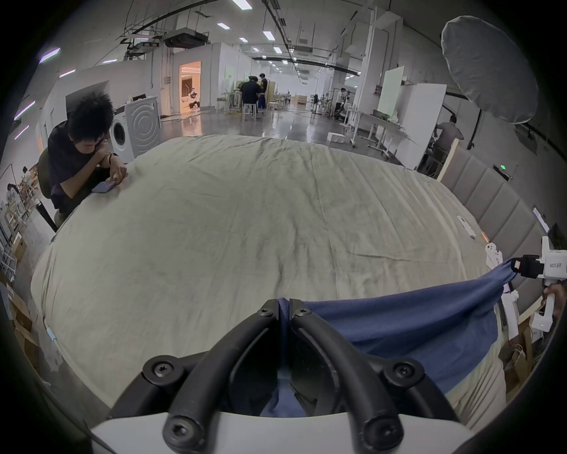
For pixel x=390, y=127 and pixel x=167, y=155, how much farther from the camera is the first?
roughly 188.5cm

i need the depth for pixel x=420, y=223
roughly 44.3cm

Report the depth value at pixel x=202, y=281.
roughly 24.3cm

